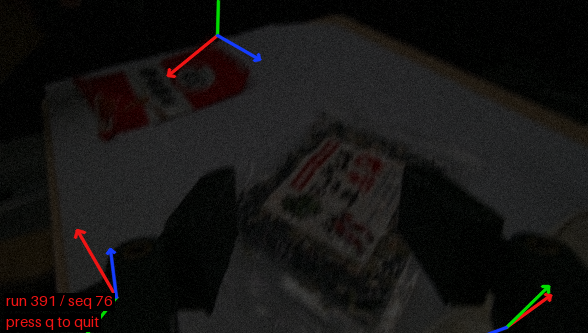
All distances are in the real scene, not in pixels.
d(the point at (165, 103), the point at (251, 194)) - 0.22 m
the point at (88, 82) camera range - 0.42 m
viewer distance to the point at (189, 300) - 0.07 m
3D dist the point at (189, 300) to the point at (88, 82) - 0.46 m
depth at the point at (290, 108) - 0.40 m
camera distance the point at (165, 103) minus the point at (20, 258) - 0.10 m
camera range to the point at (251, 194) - 0.27 m
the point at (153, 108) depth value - 0.38 m
